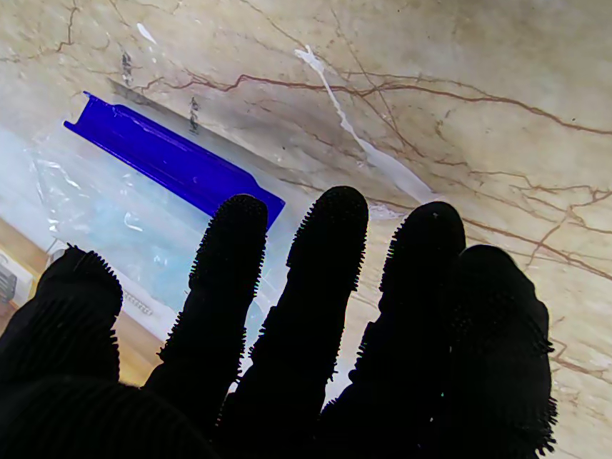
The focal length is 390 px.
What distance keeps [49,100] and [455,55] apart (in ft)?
1.336

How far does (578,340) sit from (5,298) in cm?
66.5

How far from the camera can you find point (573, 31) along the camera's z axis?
10.4cm

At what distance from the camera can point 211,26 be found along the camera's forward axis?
166 mm

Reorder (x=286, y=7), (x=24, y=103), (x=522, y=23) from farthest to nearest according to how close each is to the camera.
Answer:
(x=24, y=103), (x=286, y=7), (x=522, y=23)

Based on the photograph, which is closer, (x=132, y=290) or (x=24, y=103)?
(x=24, y=103)

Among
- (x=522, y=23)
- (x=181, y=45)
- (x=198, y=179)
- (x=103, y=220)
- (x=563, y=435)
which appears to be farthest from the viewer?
(x=563, y=435)

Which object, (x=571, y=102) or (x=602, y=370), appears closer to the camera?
(x=571, y=102)

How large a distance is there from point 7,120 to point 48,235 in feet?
0.658

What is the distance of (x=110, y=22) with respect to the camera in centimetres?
20.4

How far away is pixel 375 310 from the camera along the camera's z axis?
30.8cm

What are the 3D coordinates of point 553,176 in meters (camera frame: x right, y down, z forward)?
(0.077, -0.017, 0.137)

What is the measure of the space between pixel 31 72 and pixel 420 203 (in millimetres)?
375

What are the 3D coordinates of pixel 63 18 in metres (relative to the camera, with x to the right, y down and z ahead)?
(-0.153, -0.134, 0.229)

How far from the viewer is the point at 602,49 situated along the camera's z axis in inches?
4.09

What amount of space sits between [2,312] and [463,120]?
644 millimetres

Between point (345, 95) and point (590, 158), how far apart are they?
8.0 centimetres

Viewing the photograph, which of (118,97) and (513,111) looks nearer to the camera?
(513,111)

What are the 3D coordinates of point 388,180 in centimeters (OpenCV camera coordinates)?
(3.6, -2.1, 18.2)

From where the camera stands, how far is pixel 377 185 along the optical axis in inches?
7.46

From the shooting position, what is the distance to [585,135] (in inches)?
4.80

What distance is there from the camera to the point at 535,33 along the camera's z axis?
0.108 m

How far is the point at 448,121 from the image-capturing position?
0.466ft
